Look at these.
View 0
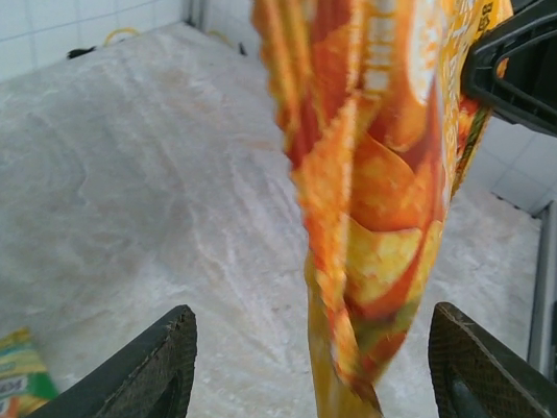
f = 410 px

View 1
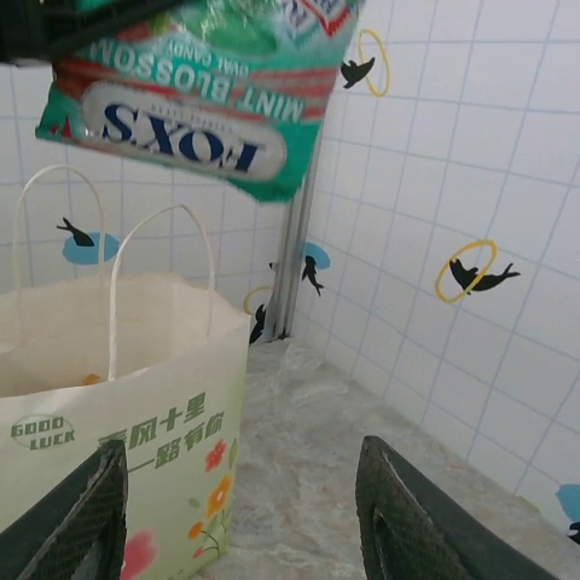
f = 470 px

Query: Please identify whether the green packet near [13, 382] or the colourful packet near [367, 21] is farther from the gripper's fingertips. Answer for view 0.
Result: the green packet
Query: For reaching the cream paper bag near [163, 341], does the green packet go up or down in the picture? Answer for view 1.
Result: down
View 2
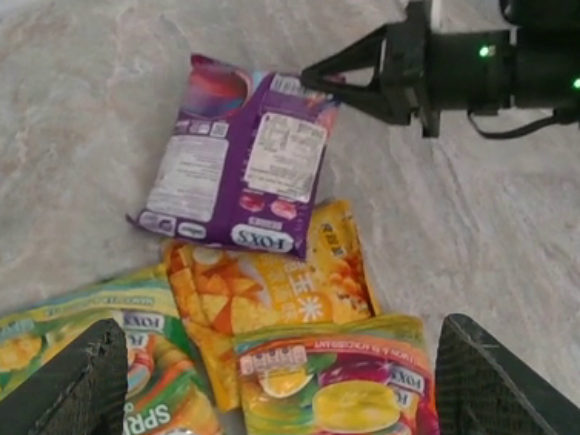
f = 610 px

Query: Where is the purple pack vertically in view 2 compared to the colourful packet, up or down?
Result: up
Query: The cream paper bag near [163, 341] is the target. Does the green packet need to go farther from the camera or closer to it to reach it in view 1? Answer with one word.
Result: farther
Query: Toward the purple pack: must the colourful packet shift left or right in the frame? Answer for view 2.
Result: left
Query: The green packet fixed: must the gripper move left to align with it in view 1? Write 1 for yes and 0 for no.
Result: 1
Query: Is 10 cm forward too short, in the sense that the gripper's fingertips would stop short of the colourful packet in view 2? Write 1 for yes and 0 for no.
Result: 1
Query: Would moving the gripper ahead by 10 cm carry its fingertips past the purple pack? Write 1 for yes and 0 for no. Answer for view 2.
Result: 0
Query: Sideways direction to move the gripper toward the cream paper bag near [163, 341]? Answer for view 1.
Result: left
